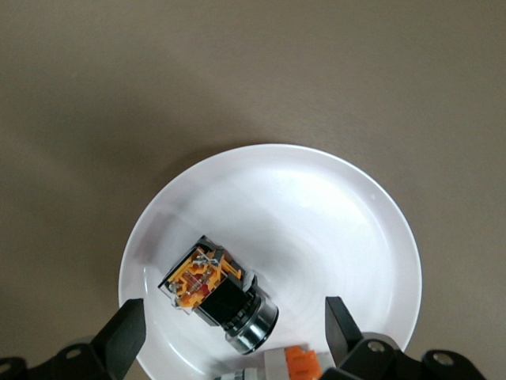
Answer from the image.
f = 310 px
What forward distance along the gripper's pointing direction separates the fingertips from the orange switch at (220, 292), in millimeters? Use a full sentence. The orange switch at (220, 292) lies ahead of the gripper tips, along the gripper axis, by 8 mm.
